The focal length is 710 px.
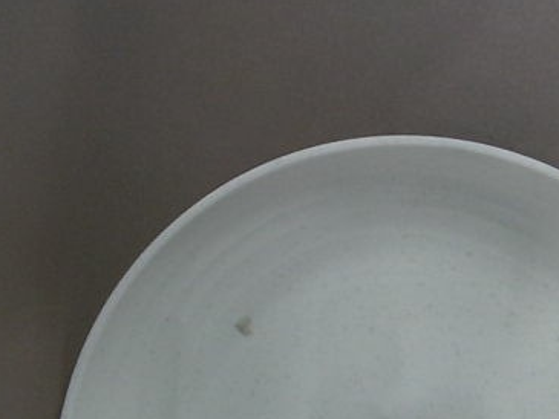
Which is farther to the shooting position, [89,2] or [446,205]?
[89,2]

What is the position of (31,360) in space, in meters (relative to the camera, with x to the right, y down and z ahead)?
(-0.082, 0.050, 0.236)

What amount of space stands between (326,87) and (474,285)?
79mm

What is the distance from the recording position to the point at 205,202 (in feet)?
0.672

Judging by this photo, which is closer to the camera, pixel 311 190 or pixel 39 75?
pixel 311 190

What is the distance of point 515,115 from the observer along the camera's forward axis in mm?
229

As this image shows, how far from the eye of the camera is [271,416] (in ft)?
0.732

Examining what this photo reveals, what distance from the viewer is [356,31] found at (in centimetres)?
23.4

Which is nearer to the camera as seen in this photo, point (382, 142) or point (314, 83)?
point (382, 142)

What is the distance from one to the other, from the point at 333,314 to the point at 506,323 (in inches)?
2.09

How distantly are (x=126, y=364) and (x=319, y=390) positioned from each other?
6.0 centimetres

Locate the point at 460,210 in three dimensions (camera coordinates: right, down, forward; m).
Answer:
(0.055, 0.000, 0.216)

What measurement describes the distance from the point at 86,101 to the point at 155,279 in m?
0.071

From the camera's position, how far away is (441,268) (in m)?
0.221

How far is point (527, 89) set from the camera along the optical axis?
0.229m

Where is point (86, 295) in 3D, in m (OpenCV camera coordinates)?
(-0.064, 0.029, 0.236)

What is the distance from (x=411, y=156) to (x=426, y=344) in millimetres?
60

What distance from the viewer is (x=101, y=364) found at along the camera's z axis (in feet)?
0.684

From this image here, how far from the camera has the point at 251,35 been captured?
23.7 centimetres

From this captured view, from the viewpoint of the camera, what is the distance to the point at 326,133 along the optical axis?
0.765ft

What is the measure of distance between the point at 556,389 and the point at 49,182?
0.575 ft
